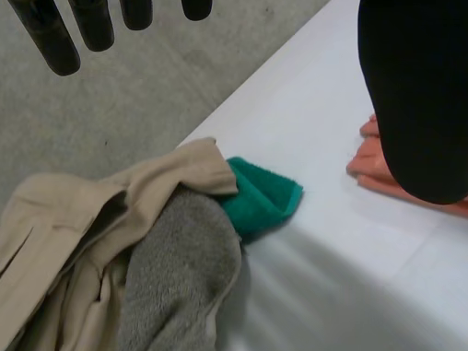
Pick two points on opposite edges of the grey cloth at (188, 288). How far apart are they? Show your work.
Actual span ≈ 7.3 cm
Endpoints: (126, 276), (225, 296)
Span in the image = sqrt((225 - 126)^2 + (296 - 276)^2) = 101 px
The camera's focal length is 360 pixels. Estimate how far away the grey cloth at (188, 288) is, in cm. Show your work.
Depth = focal length * actual span / span in the image = 360 * 7.3 / 101 = 26.0 cm
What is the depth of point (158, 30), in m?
0.677
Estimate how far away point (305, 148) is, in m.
0.393
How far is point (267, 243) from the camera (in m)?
0.318
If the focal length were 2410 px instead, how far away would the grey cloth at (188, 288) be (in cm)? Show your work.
Depth = focal length * actual span / span in the image = 2410 * 7.3 / 101 = 174.2 cm
